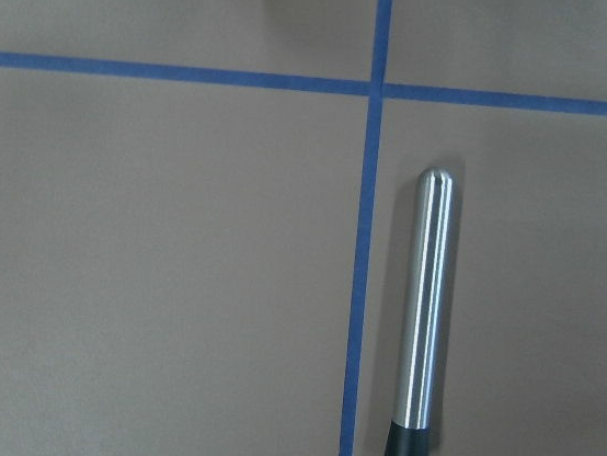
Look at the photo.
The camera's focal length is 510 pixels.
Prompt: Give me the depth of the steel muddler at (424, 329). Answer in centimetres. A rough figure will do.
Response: 34 centimetres

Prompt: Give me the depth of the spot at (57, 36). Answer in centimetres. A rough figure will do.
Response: 34 centimetres

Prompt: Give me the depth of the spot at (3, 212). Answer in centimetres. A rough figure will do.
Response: 35 centimetres

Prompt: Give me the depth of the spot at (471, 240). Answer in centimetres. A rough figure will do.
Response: 35 centimetres

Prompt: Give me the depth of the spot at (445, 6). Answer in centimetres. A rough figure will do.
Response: 34 centimetres

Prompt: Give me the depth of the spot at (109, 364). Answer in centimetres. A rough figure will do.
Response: 36 centimetres

